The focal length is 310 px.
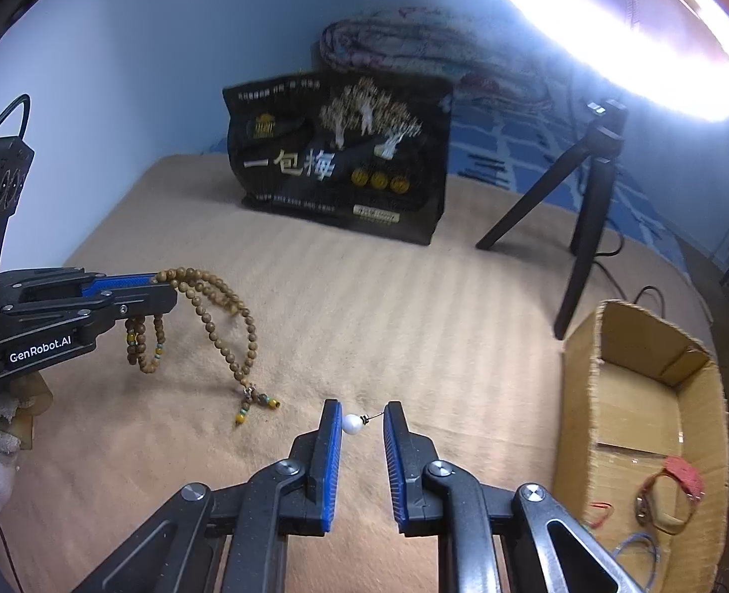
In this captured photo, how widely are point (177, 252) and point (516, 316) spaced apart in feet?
1.148

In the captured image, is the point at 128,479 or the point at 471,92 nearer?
the point at 128,479

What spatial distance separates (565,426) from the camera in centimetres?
16.0

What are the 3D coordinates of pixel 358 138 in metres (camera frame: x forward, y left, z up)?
(0.262, 0.004, 0.148)

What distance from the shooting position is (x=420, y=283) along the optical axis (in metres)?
0.263

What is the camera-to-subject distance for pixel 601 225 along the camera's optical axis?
18.6cm

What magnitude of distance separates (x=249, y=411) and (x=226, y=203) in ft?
0.927

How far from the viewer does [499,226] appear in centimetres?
27.7

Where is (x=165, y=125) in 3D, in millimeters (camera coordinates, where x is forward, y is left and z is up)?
(442, 381, 347)

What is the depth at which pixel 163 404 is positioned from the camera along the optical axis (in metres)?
0.184

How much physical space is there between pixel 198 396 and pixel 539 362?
0.852ft

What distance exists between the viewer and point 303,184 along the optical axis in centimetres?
31.0

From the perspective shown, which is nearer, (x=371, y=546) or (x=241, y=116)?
(x=371, y=546)

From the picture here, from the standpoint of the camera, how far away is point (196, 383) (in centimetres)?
19.8

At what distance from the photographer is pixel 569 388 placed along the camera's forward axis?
0.573ft

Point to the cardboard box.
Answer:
[601,361]

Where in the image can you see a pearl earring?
(353,424)

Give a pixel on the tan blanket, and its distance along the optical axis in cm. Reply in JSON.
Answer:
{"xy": [305, 306], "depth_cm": 24.5}

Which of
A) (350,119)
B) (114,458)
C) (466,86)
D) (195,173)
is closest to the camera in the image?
(114,458)

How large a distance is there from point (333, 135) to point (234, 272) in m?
0.162
